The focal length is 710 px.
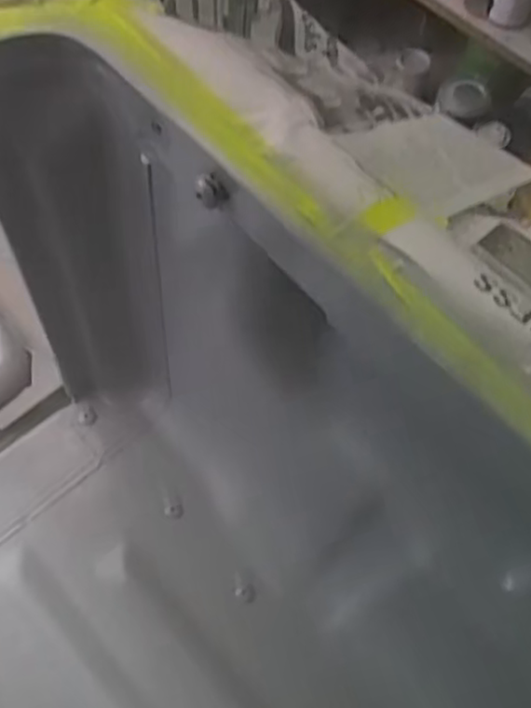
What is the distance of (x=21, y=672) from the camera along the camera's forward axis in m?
0.722

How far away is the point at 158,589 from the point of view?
0.759 meters

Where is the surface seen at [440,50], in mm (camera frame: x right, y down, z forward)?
(373, -649, 1541)

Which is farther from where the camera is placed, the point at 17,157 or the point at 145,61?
the point at 17,157

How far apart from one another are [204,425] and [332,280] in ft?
1.440

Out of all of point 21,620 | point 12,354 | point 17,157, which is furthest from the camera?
point 12,354

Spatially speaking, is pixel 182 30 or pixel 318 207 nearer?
pixel 318 207

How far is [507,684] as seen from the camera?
2.277ft

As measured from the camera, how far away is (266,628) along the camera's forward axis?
2.427 feet

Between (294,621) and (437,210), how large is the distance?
473 mm

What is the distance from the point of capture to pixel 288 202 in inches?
15.13

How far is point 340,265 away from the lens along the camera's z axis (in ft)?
1.236

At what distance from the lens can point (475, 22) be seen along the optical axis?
1.222 m

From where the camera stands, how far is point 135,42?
43.0 centimetres

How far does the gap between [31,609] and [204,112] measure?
56.8cm

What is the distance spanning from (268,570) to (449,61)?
123.0 cm

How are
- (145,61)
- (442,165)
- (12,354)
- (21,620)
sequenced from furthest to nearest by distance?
(12,354), (21,620), (442,165), (145,61)

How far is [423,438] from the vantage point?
1.522 feet

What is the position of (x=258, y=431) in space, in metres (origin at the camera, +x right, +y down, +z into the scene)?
(-0.008, 0.084, 0.774)

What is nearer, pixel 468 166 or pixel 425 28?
pixel 468 166

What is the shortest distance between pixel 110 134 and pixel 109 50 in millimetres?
96

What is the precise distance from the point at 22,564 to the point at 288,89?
1.888 feet

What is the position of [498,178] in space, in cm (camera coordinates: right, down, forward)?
(15.7, -11.8, 48.6)
